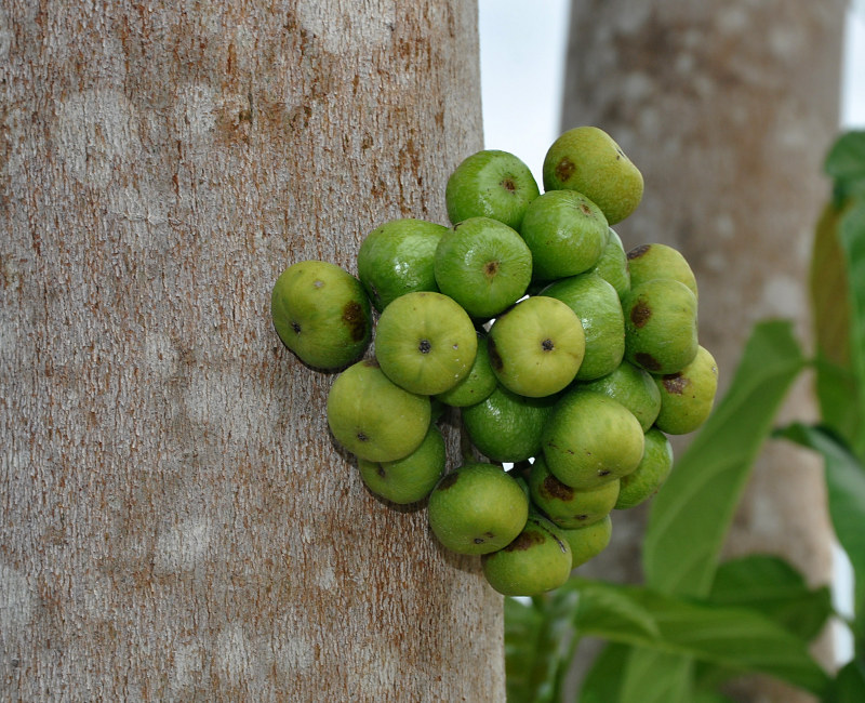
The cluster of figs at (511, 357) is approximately 14.0 centimetres in width.
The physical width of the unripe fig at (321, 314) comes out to 3.5 centimetres.
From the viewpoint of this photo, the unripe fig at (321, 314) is 40.5 centimetres away.
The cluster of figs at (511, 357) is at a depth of 40.3 centimetres.
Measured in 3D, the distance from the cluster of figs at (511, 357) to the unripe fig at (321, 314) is 5.9 centimetres.
